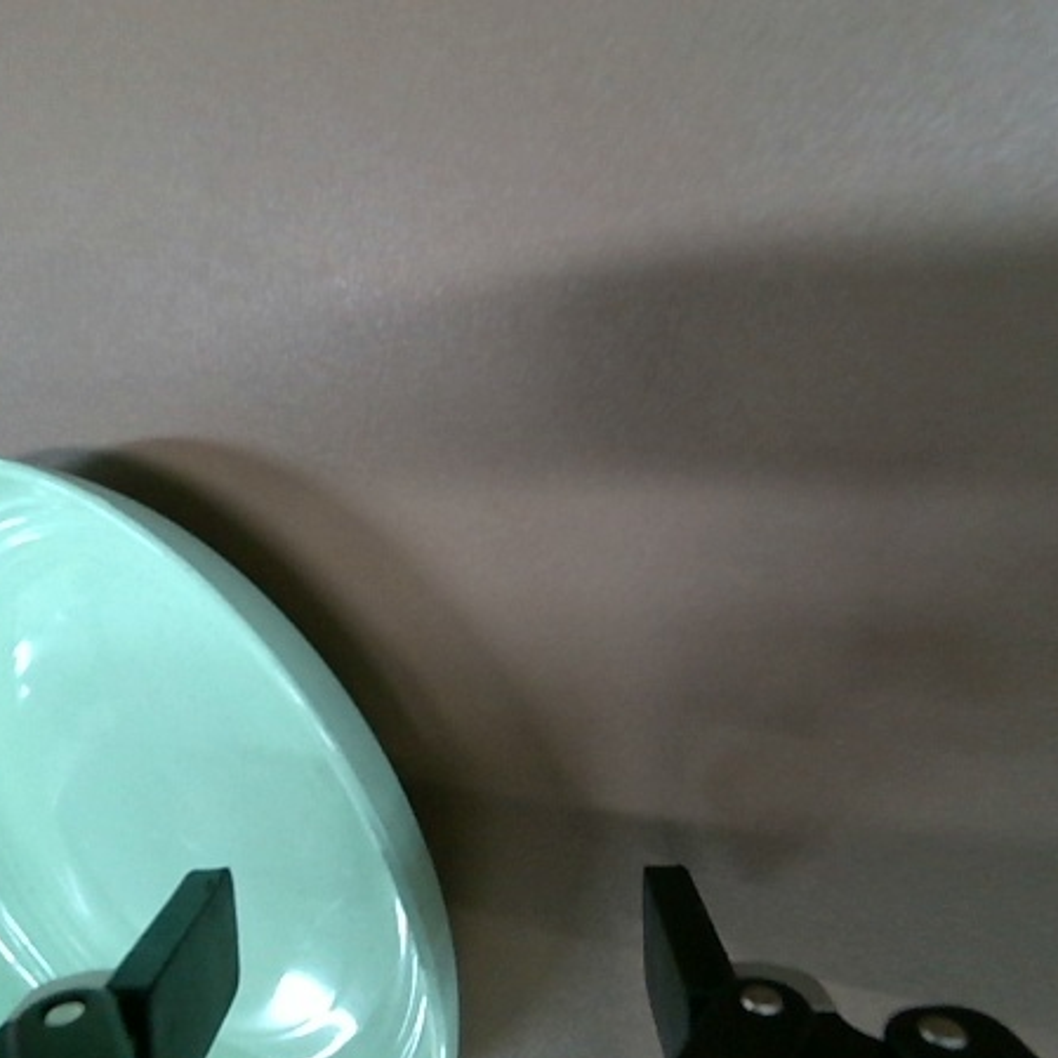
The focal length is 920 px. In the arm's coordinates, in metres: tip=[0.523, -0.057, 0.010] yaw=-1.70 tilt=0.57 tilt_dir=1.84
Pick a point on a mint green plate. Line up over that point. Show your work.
Mint green plate: at (76, 717)
Where the gripper would land: (437, 901)
Error right in the image ≈ -0.107 m
Error up in the image ≈ 0.007 m
Image right, in the arm's axes = (cos(yaw), sin(yaw)) = (cos(-1.70), sin(-1.70)) = (-0.129, -0.992)
Image up, in the arm's axes = (-sin(yaw), cos(yaw)) = (0.992, -0.129)
Move = error right · image right + error up · image up = -0.107 · (-0.129, -0.992) + 0.007 · (0.992, -0.129) = (0.021, 0.105) m
Goal = tip + move = (0.523, -0.057) + (0.021, 0.105) = (0.544, 0.048) m
Length of the move = √(0.021² + 0.105²) = 0.107 m
Lined up before moving (within 0.02 m)? 0.107 ≥ 0.02, so no
